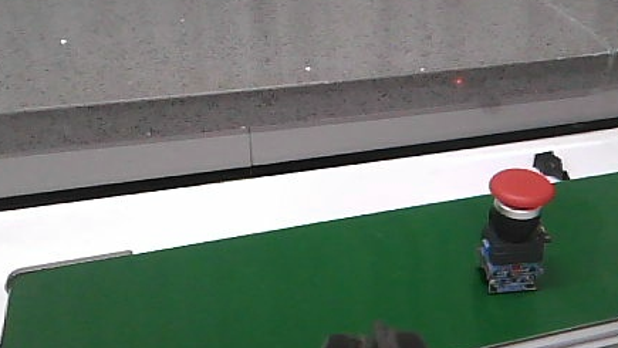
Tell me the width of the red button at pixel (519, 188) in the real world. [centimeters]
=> around 3.8 cm
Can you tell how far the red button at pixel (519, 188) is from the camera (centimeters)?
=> around 41.5 cm
